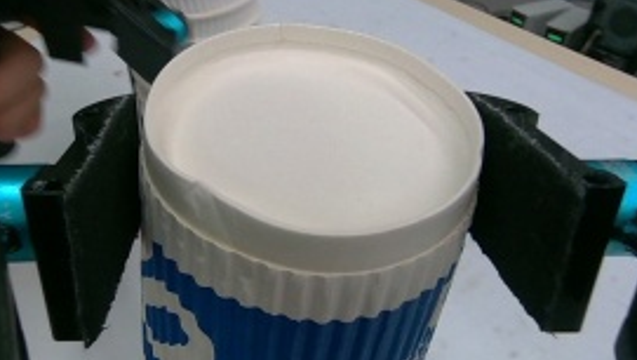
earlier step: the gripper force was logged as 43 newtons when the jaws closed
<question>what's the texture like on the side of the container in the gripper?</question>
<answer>it has vertical ridges running down the side, like corrugated paper.</answer>
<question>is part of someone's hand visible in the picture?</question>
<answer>yes, part of a hand shows at the left edge.</answer>
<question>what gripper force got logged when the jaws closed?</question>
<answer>43 newtons</answer>
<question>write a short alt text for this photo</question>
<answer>a paper cup with a blue and white design held between two black gripper jaws above a pale table.</answer>
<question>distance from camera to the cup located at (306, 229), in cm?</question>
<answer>The photo places the cup located at (306, 229) at a depth of 7 centimeters.</answer>
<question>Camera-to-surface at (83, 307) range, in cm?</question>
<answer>Seen from the camera, the surface at (83, 307) lies at a depth of 8 centimeters.</answer>
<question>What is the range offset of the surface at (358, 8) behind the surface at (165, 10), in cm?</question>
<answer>Relative to the surface at (165, 10), the surface at (358, 8) is further back by 42 centimeters.</answer>
